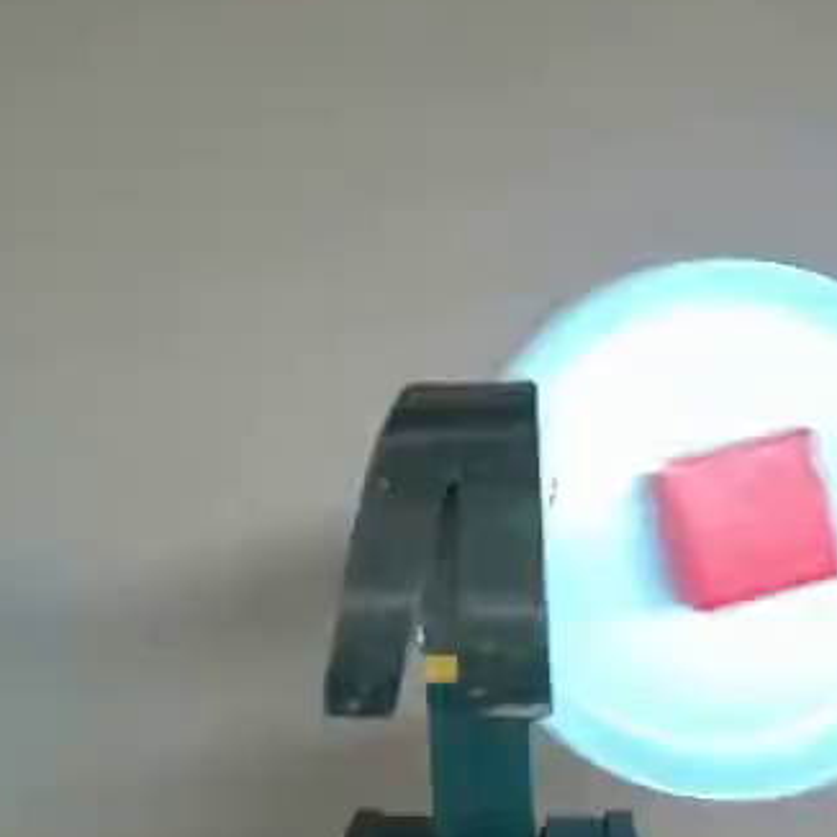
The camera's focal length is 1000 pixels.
The estimated width of the red cube is 5.3 cm.
